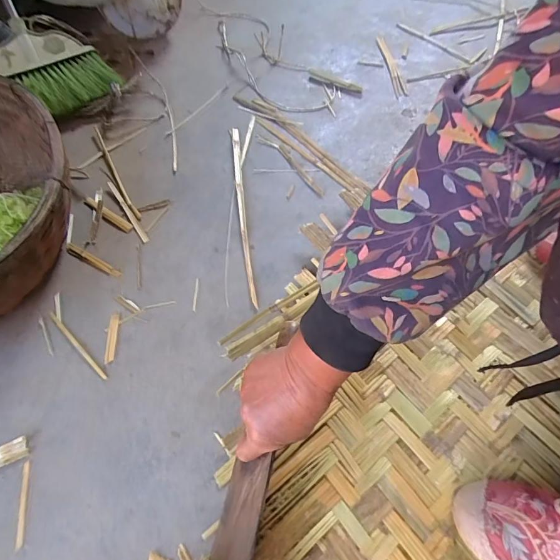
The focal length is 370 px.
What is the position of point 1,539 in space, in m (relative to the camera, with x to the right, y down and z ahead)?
(-0.297, 0.277, 0.389)

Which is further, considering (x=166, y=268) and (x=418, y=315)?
(x=166, y=268)

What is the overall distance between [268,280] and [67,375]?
0.987 ft

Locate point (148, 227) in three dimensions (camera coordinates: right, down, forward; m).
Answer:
(-0.221, -0.088, 0.632)

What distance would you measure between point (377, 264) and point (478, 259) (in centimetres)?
7.9

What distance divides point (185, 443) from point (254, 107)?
2.188 ft

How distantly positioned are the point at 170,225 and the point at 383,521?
510 millimetres

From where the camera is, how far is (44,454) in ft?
1.43

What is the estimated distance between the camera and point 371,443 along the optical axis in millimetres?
423

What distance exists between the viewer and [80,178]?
2.206 ft

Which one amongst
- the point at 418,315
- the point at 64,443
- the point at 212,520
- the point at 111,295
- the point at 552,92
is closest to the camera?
the point at 552,92

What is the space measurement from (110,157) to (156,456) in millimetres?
560

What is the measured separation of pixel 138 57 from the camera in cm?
88.1

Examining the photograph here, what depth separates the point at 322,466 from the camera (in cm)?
41.4

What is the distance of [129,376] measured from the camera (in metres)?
0.49

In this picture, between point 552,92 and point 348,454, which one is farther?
point 348,454

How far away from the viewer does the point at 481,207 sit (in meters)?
0.23

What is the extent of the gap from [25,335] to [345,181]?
0.56 metres

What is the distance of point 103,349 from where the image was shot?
51.1 cm

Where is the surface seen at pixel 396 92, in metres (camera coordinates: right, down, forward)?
(0.251, -0.401, 0.810)

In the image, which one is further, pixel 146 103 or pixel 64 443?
pixel 146 103

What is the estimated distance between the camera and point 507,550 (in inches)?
13.44

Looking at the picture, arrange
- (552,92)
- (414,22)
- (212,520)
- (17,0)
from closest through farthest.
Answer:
(552,92) → (212,520) → (17,0) → (414,22)
